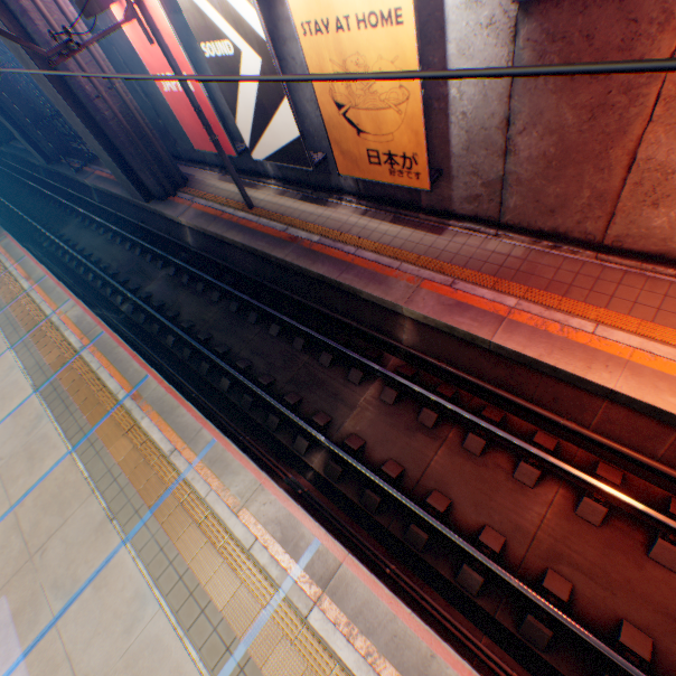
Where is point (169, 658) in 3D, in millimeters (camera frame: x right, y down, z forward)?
(-2544, 4836, 5264)

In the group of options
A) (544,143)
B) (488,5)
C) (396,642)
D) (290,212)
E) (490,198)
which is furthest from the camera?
(290,212)

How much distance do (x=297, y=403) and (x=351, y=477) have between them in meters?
2.26

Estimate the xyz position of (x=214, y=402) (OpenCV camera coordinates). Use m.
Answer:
(-3.27, 1.70, 9.35)

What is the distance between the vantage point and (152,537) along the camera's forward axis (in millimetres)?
6467

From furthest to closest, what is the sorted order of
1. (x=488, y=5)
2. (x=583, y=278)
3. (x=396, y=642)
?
(x=583, y=278)
(x=488, y=5)
(x=396, y=642)

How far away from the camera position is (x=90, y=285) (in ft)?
50.2

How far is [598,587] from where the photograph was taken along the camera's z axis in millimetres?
5385

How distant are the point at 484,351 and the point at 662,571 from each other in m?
4.17

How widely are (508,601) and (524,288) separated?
18.2 feet

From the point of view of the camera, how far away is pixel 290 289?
10.9 m

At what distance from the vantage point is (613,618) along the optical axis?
515cm

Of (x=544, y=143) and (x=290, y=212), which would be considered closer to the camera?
(x=544, y=143)

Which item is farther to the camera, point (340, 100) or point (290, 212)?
point (290, 212)

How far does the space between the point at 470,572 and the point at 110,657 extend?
588 centimetres

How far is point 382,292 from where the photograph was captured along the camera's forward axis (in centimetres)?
838

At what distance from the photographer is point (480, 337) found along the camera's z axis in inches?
276

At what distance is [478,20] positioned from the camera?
5.69 meters

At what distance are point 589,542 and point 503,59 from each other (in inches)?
308

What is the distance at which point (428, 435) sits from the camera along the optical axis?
740cm

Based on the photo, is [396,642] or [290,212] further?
[290,212]

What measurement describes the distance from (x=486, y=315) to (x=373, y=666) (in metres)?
5.99

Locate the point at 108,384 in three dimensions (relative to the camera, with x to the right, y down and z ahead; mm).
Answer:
(-6009, 1217, 9223)
